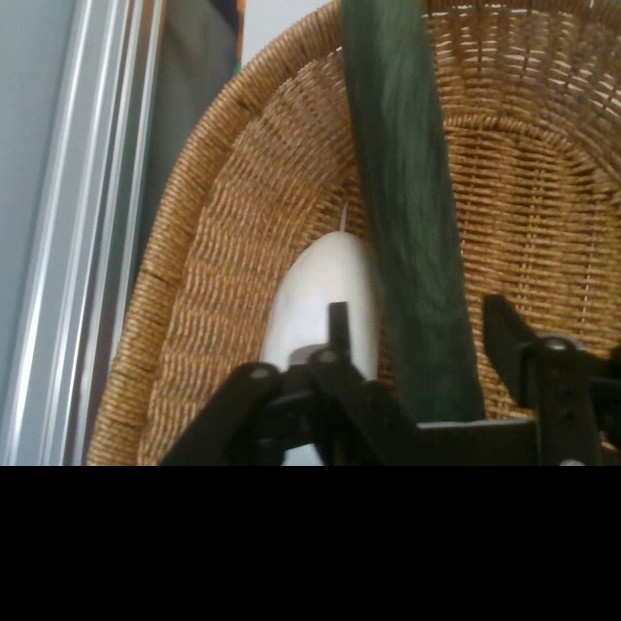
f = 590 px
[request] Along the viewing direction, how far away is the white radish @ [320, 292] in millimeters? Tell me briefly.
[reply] The depth is 267 mm.
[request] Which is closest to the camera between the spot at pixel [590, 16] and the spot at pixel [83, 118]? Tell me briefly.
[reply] Pretty sure it's the spot at pixel [590, 16].
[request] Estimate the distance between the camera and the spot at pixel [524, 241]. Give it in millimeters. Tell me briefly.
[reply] Approximately 287 mm.
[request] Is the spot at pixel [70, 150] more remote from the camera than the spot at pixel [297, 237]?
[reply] yes
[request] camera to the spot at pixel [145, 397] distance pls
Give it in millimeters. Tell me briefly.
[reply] About 278 mm.
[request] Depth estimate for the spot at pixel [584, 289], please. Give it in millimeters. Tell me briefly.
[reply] The camera is 272 mm from the spot at pixel [584, 289].
